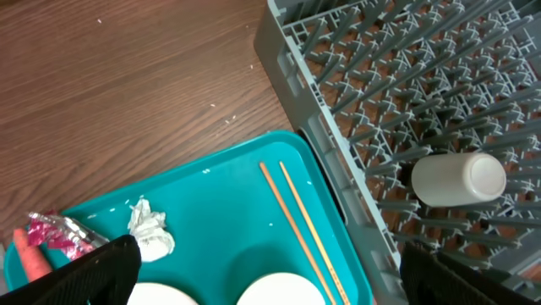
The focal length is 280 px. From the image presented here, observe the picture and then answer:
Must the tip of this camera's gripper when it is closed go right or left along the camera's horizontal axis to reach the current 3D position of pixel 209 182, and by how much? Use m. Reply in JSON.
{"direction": "left", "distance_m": 0.087}

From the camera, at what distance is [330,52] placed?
41.8cm

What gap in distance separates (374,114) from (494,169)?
176 mm

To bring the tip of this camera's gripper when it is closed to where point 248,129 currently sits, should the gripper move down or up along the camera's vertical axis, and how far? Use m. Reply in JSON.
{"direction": "up", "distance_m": 0.070}

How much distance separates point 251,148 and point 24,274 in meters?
0.321

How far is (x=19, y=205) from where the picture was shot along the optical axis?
1.154 ft

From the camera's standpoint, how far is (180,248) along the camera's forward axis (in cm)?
36.9

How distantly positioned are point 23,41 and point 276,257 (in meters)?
0.472

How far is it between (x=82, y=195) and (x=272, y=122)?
0.923 ft

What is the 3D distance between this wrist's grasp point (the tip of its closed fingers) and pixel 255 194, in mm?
303

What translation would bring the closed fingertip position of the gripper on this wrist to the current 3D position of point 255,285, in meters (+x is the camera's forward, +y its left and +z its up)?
(0.238, 0.018, -0.128)

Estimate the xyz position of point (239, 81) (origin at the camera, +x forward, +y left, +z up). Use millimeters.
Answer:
(425, 49, 110)

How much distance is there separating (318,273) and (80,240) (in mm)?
303

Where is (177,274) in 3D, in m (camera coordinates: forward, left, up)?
(0.364, 0.124, -0.160)

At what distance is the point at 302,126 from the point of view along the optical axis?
0.394 meters

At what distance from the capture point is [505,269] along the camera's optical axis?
1.271ft

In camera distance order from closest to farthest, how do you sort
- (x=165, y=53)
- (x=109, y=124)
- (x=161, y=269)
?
1. (x=161, y=269)
2. (x=109, y=124)
3. (x=165, y=53)

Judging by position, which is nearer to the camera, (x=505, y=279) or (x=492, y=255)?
(x=505, y=279)

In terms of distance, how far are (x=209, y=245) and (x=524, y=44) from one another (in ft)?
2.108

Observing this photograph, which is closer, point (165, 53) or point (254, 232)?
point (254, 232)

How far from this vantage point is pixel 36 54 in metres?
0.386

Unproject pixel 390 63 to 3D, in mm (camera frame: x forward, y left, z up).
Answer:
(448, -195, 148)

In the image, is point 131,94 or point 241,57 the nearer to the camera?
point 131,94

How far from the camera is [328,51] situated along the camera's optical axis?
445 millimetres

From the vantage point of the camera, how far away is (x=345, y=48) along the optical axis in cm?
44.9

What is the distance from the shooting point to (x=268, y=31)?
0.367m

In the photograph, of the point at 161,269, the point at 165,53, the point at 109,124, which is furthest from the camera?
the point at 165,53
